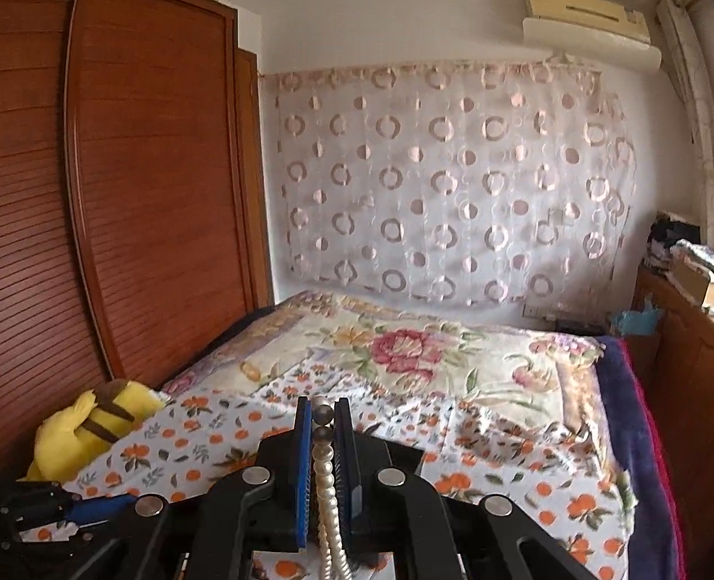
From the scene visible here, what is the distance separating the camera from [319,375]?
1048 mm

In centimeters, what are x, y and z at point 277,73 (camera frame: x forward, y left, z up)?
(202.2, 50.8, 153.5)

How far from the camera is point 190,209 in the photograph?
1087 mm

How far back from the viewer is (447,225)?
2.005m

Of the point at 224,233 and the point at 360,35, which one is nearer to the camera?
the point at 224,233

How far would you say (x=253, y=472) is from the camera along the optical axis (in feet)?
0.240

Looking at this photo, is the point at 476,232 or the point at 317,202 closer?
the point at 476,232

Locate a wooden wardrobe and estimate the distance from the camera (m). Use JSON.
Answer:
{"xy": [46, 199], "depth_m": 0.592}

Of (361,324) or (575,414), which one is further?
(361,324)

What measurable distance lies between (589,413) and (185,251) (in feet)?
4.606

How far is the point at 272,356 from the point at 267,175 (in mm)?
1629

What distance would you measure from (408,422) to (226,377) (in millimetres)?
527

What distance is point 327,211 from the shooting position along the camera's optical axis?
2243 millimetres

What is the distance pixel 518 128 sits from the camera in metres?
1.659

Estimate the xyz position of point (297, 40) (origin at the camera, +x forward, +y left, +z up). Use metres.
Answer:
(1.912, 0.355, 1.756)

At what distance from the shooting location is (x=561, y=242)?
1.760m

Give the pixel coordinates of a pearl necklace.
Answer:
[331,506]

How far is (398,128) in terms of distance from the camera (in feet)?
6.278

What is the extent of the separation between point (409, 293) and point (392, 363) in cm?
114.4
